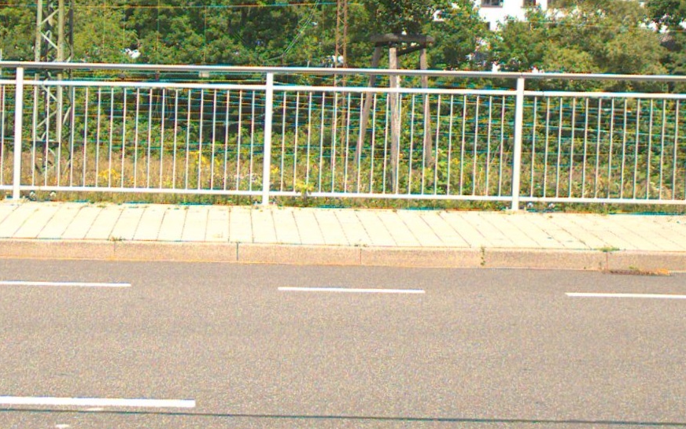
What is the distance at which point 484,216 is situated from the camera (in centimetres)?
1155

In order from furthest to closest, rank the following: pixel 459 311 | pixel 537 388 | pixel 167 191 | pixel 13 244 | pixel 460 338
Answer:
pixel 167 191, pixel 13 244, pixel 459 311, pixel 460 338, pixel 537 388

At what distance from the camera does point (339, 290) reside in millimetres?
8406

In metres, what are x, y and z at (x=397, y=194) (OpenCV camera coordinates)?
(0.55, -0.19, 12.94)

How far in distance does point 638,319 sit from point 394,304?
56.6 inches

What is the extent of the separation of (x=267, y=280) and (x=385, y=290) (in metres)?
0.82

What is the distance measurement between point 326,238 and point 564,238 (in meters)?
1.95

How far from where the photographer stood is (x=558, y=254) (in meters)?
10.5

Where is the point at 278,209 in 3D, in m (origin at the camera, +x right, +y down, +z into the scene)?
(-0.58, -0.04, 11.46)

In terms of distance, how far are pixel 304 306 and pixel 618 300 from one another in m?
2.11

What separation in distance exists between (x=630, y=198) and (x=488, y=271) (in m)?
4.55

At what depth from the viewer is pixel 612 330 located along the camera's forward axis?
726 centimetres

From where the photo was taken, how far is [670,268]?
32.6ft

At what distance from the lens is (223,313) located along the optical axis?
7.29 m

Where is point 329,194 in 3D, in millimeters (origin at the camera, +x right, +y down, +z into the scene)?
(-148, -203, 13208)

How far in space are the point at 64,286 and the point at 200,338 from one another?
180cm

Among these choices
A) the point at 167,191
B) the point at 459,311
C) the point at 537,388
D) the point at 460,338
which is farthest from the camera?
the point at 167,191

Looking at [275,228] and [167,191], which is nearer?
[275,228]

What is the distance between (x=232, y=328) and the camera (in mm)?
6863

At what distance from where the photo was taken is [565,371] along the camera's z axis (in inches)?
243

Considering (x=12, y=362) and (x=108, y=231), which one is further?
(x=108, y=231)

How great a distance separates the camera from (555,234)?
10.6m

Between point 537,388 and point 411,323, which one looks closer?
point 537,388
